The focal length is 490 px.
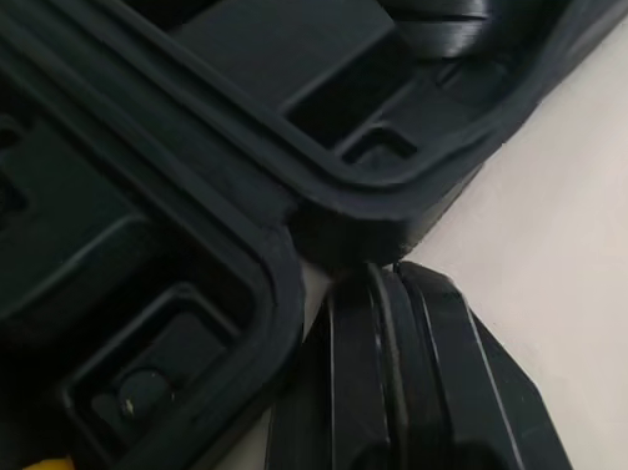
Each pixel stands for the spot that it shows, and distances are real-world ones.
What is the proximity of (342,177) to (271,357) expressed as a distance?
0.029 metres

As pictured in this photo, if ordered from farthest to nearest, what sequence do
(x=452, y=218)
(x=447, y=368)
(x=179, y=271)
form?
(x=452, y=218), (x=179, y=271), (x=447, y=368)

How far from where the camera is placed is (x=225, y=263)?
2.84 inches

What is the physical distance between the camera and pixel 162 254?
0.285 ft

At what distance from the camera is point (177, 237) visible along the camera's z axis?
0.263 feet

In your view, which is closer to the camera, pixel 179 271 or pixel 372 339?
pixel 372 339

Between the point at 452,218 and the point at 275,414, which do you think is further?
the point at 452,218

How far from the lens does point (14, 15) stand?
0.103 meters

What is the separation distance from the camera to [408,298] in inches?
2.95

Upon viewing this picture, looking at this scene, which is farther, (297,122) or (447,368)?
(297,122)

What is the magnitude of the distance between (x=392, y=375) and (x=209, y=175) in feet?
0.139

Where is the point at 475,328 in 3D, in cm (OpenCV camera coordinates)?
(2.3, 1.3, 6.8)

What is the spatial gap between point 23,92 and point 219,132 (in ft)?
0.138

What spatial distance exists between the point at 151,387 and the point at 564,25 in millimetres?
103

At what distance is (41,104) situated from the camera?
0.093m

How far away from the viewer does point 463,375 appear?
0.197 ft

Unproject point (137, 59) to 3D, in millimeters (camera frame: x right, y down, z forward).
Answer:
(-32, -32, 93)

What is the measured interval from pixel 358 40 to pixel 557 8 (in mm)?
44

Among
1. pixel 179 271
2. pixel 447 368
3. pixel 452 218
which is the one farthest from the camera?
pixel 452 218

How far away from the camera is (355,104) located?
0.318 feet

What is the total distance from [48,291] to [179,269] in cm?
2.1

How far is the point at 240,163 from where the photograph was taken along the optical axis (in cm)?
8.0

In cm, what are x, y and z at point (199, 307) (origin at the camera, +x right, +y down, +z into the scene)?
(-2.0, 1.3, 8.9)
